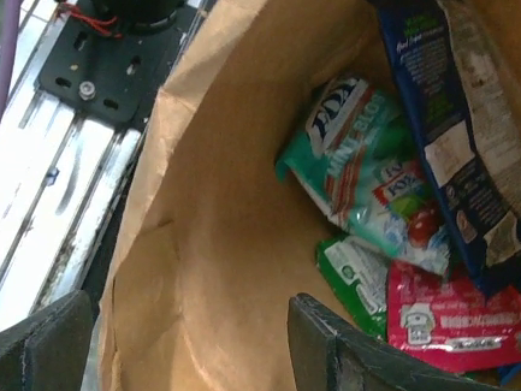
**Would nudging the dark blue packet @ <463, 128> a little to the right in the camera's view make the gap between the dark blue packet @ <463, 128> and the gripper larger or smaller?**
Larger.

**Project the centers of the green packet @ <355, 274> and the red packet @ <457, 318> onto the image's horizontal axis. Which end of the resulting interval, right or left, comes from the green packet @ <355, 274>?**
Left.

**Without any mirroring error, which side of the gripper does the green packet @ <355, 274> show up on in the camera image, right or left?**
Right.

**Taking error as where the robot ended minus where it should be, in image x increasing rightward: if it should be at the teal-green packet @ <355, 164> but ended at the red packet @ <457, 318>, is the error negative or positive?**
Positive.

